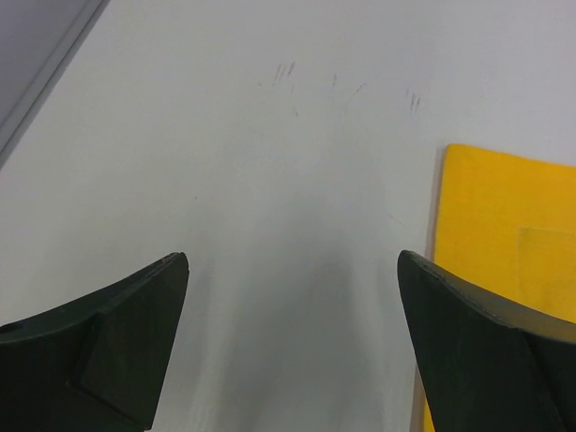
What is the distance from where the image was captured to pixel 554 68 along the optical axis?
0.25 metres

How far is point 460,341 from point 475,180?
0.489 feet

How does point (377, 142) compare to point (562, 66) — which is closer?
point (377, 142)

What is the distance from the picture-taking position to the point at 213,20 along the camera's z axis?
0.29 meters

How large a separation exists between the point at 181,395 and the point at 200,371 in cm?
1.4

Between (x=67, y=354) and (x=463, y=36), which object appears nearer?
(x=67, y=354)

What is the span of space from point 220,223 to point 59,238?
3.81 inches

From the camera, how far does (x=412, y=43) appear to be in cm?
27.0

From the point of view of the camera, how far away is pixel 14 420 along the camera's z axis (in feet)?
0.20

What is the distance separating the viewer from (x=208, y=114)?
250mm

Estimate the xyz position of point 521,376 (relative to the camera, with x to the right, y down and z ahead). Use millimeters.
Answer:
(44, 30, 68)

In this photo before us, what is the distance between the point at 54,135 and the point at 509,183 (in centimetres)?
29.6

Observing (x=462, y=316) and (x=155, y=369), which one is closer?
(x=462, y=316)

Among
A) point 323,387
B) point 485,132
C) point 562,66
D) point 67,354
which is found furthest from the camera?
point 562,66

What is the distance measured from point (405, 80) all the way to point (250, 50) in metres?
0.12

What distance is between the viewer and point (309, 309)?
0.621 feet

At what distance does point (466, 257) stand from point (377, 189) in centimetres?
6.1

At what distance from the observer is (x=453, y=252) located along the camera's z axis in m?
0.20

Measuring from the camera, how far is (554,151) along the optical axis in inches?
8.76

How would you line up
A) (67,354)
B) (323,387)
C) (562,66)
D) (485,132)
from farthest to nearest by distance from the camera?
1. (562,66)
2. (485,132)
3. (323,387)
4. (67,354)

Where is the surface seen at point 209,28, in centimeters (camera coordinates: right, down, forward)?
(-6.2, -14.9, 28.9)

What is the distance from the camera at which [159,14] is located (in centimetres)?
30.0

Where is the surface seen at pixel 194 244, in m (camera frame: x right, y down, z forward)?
(-0.053, 0.016, 0.209)
